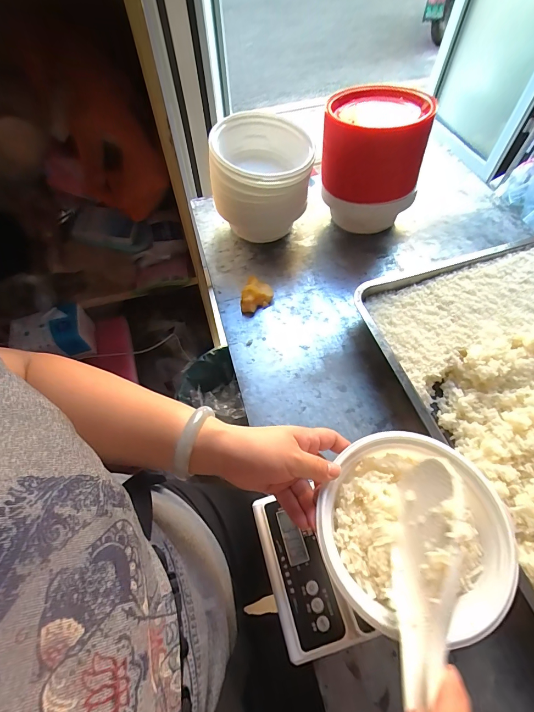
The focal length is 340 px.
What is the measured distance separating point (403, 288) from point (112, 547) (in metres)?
0.49

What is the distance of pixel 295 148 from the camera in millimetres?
588

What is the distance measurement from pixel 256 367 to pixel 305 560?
25.3 centimetres

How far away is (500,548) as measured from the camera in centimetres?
29.4

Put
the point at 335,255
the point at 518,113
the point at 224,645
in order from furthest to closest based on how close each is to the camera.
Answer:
1. the point at 518,113
2. the point at 335,255
3. the point at 224,645

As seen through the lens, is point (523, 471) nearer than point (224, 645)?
No

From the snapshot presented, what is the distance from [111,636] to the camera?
0.17 metres

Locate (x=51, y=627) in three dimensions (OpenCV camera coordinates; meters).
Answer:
(-0.100, 0.126, 0.157)

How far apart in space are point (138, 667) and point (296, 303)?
46.7 centimetres

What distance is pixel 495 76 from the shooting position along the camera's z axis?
1281mm

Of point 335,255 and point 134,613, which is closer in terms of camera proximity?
point 134,613

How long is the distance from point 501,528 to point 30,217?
80.1cm

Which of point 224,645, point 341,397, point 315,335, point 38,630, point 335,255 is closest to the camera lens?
point 38,630

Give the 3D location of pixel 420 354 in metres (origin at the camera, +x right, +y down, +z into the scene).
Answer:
(0.207, -0.002, 0.459)

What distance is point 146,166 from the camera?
21.77 inches

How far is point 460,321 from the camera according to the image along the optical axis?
0.48m

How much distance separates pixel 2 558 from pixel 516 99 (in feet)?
6.01

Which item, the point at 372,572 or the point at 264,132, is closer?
the point at 372,572

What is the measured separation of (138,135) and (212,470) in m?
0.47

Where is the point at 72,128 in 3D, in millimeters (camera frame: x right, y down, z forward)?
(-320, -373, 556)

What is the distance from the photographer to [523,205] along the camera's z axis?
1.22 m

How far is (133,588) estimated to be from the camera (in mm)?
196

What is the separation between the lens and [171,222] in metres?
0.65
